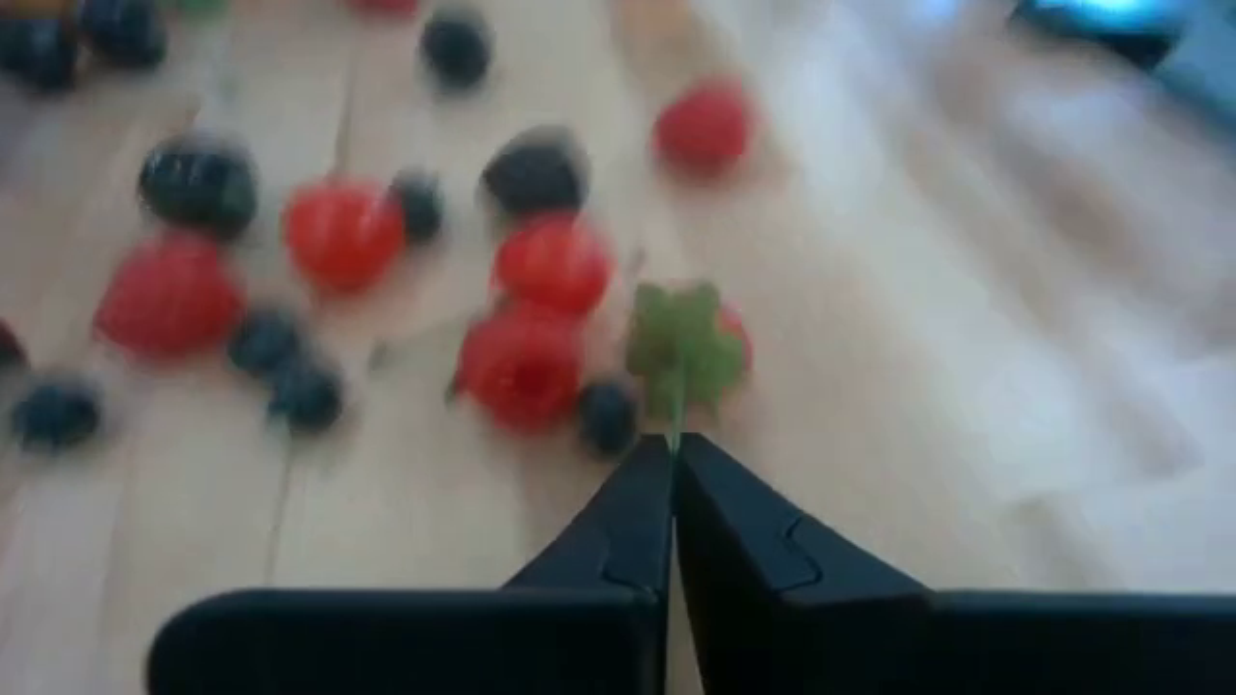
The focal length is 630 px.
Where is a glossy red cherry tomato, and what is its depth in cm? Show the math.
Pixel: (340, 215)
Opposite edges: (288, 243), (403, 227)
Size in pixels = sqrt((403 - 288)^2 + (243 - 227)^2) = 116 px
Physical size ≈ 2.4 cm
Depth = focal length * physical size / size in pixels = 630 * 2.4 / 116 = 13.0 cm
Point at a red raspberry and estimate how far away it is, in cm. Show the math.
Pixel: (168, 311)
Opposite edges: (145, 243), (185, 356)
Size in pixels = sqrt((185 - 145)^2 + (356 - 243)^2) = 120 px
Physical size ≈ 2.3 cm
Depth = focal length * physical size / size in pixels = 630 * 2.3 / 120 = 12.1 cm
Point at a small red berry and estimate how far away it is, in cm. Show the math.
Pixel: (702, 136)
Opposite edges: (672, 166), (743, 95)
Size in pixels = sqrt((743 - 672)^2 + (166 - 95)^2) = 100 px
Physical size ≈ 2.7 cm
Depth = focal length * physical size / size in pixels = 630 * 2.7 / 100 = 17.0 cm
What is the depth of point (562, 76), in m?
0.212
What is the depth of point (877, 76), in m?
0.219
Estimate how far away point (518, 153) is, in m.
0.150
